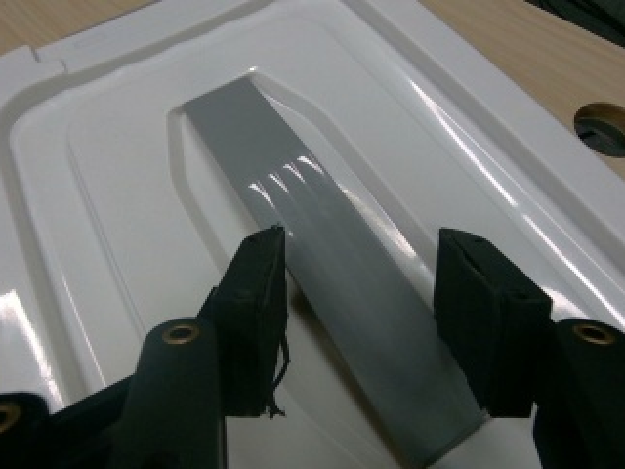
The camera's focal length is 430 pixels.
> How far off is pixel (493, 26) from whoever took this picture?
34.3 centimetres
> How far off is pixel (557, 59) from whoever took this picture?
32.4 centimetres
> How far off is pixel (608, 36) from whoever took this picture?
116.8 centimetres
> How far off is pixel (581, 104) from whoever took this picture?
30.3 centimetres
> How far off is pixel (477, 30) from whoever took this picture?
34.2 centimetres
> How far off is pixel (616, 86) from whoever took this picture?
30.9 centimetres
